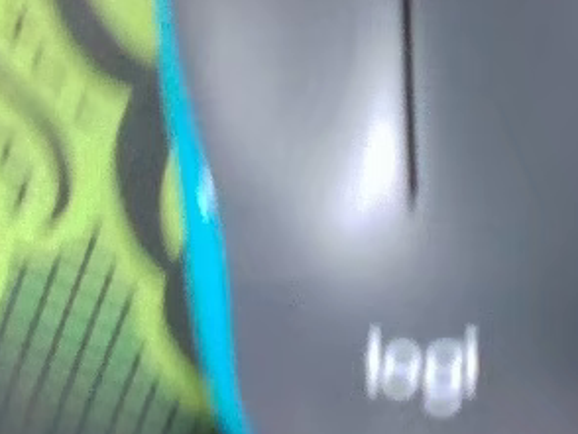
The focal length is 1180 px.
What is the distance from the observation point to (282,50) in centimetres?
12.3

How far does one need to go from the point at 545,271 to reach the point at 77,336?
0.235 ft

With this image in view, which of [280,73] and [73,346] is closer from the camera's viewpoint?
[280,73]

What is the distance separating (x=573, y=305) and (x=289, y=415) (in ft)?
0.108

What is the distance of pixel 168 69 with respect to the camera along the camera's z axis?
0.132m

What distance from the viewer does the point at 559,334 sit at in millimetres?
120

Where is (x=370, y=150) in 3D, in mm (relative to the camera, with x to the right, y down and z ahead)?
(8, -7, 121)

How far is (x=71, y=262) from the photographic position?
16.2 cm

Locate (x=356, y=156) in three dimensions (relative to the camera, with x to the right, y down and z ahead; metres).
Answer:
(0.007, -0.006, 0.121)

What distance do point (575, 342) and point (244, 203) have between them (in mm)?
37

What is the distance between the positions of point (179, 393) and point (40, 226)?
3.0cm

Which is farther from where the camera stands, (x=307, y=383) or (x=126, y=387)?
(x=126, y=387)

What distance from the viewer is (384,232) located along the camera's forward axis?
122 millimetres

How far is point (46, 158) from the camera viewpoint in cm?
15.9

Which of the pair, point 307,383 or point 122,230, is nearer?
point 307,383

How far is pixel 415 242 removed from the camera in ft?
0.397

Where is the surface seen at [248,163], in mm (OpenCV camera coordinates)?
(-4, -6, 125)

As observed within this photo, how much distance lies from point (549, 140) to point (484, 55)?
0.011 metres

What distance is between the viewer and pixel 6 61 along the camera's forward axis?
0.513ft

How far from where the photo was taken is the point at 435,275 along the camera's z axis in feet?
0.397
